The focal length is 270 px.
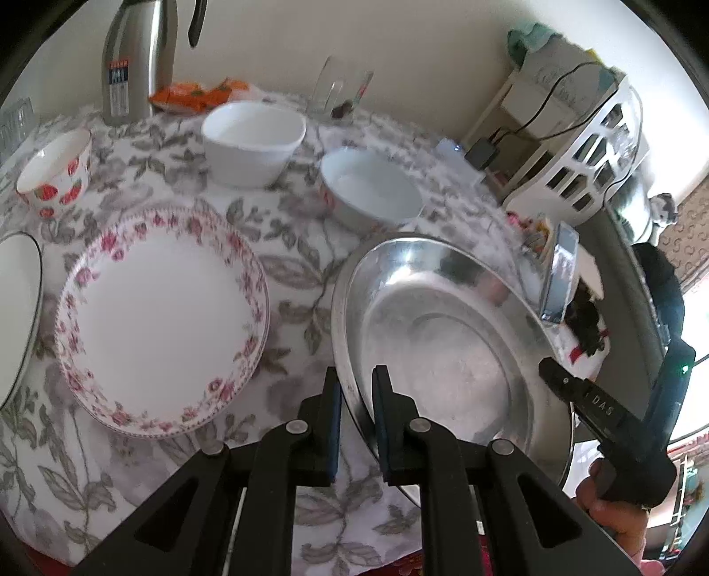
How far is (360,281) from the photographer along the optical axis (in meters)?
0.170

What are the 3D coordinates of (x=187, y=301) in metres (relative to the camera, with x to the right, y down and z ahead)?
(-0.129, -0.002, 0.183)

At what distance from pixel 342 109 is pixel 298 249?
0.296 m

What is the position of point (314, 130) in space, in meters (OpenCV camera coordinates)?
(-0.061, -0.272, 0.358)

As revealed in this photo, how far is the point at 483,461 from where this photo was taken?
0.218 ft

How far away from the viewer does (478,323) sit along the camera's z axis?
231 millimetres

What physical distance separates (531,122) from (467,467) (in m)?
0.682

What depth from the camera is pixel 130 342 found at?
0.151 meters

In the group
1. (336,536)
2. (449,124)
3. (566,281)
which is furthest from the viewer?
(449,124)

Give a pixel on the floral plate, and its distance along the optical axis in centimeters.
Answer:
[164,319], 17.0 centimeters

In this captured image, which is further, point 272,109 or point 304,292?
point 272,109

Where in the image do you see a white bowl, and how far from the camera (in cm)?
[370,193], 29.7 cm

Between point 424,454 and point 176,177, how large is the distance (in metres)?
0.328

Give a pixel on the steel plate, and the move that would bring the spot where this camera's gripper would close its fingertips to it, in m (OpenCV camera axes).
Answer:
(448, 337), offset (0.076, -0.009, 0.078)

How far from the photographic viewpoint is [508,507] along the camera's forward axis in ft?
0.144

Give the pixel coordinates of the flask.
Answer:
(138, 58)

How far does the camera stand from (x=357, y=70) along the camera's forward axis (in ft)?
0.980

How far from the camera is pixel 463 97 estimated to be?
0.494 meters

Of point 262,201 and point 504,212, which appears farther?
point 504,212

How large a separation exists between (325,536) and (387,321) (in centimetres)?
17.0

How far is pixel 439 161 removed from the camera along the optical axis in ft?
1.546
